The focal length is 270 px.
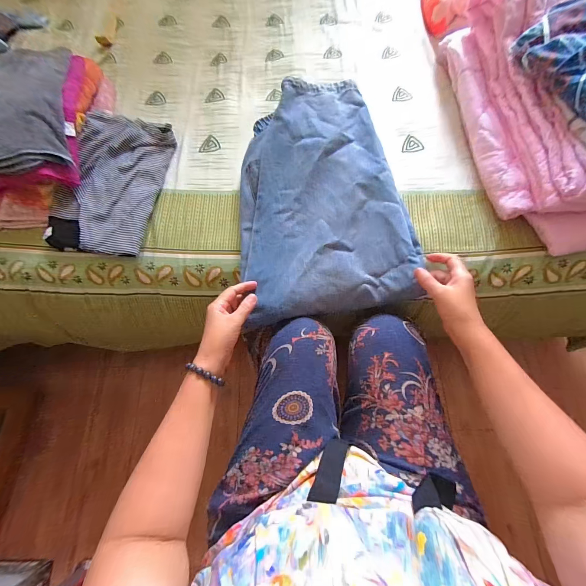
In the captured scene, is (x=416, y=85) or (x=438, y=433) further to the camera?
(x=416, y=85)

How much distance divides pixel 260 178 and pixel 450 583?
22.30 inches

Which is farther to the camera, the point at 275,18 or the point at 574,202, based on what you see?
the point at 275,18

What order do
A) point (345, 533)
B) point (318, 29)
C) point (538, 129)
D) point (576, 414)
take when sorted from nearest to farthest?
point (345, 533)
point (538, 129)
point (318, 29)
point (576, 414)

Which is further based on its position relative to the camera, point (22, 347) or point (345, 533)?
point (22, 347)

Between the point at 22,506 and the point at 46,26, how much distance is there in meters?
1.36

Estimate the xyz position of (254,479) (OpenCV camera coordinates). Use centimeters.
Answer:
(-5.6, 27.1, 39.7)

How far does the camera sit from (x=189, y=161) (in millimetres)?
592

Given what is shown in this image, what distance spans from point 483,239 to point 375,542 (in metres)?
0.51

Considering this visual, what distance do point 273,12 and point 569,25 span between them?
67.5 cm

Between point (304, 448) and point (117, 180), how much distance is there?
60.7 centimetres

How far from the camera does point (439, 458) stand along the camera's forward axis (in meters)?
0.39

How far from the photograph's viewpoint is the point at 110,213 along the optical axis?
1.746 feet

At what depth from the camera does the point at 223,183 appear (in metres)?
0.58

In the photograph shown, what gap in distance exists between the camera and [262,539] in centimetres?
25.6

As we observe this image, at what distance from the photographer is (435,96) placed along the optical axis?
0.64 metres

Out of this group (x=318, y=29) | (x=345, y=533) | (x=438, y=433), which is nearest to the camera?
(x=345, y=533)

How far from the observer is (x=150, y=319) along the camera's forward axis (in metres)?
0.59

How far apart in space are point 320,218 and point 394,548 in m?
0.45

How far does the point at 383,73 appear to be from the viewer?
662 mm

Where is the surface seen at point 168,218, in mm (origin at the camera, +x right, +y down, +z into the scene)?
(-250, -149, 550)

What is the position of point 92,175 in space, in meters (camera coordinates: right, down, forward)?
(-0.400, -0.235, 0.547)

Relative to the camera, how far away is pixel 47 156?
503 mm
